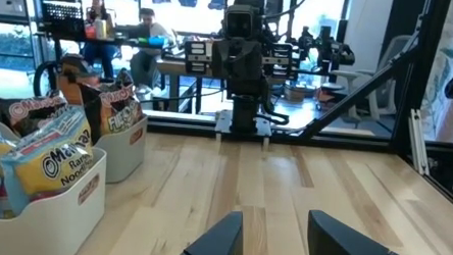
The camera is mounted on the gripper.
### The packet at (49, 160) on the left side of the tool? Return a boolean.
true

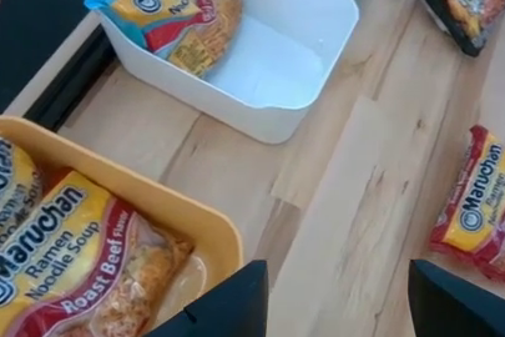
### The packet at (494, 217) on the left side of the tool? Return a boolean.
false

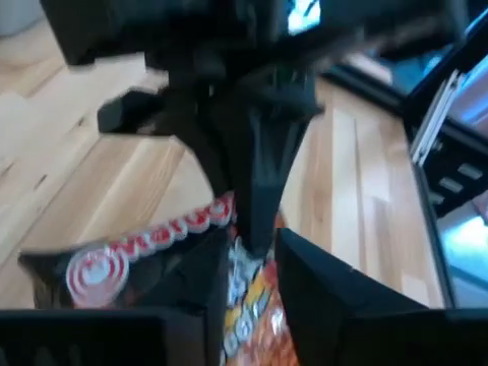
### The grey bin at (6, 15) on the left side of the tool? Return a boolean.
true

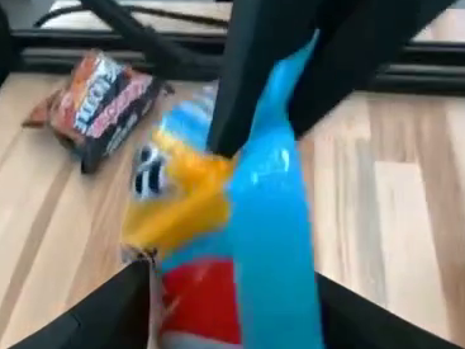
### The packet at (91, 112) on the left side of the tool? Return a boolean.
true

